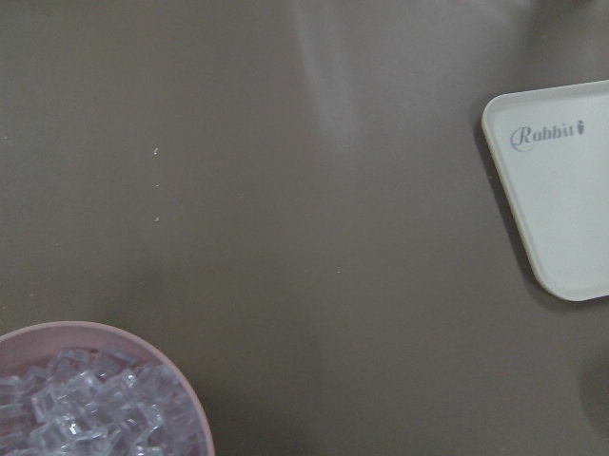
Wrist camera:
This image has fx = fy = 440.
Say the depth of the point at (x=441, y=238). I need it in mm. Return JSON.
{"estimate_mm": 427}
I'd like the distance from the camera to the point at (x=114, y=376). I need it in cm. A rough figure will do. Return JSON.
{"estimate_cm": 33}
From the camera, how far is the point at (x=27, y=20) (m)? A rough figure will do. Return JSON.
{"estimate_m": 0.47}
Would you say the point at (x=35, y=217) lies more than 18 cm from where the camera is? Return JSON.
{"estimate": true}
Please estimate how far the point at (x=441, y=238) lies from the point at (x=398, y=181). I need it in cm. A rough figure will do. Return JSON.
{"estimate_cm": 7}
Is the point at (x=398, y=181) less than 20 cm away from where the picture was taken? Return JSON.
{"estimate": false}
